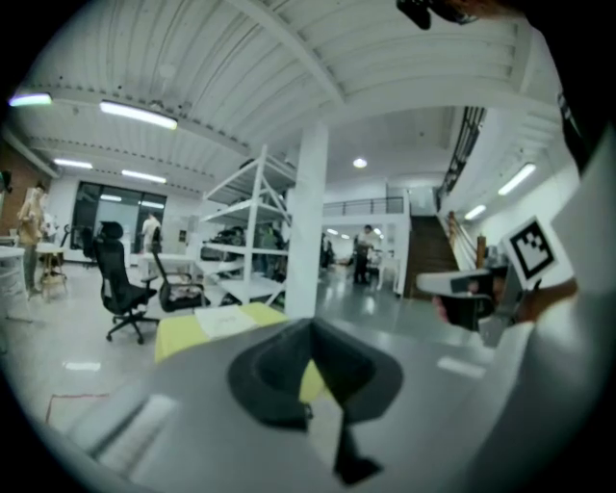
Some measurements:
relative depth pixel [421, 306] wrt pixel [300, 273]:
0.65 m.
farther one between pixel [406, 184] and pixel [253, 168]:
Pixel [406, 184].
pixel [302, 218] depth value:
1.41 m.
measured depth of pixel [313, 219]:
1.44 m.
pixel [218, 157] distance from lens:
2.60 m.
pixel [300, 273]–pixel [218, 157] distance:
3.21 m.
